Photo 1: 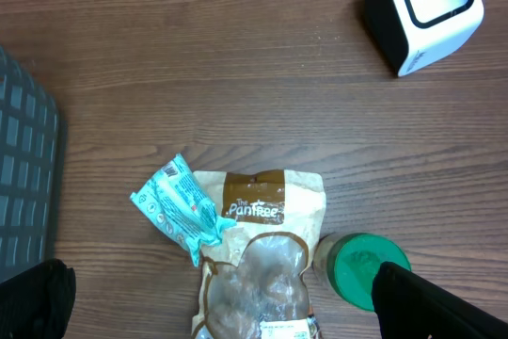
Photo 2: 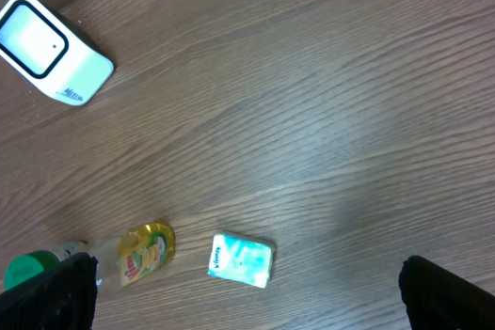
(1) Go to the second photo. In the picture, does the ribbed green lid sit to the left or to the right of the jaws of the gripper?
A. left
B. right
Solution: A
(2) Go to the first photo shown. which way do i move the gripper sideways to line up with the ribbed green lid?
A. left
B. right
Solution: B
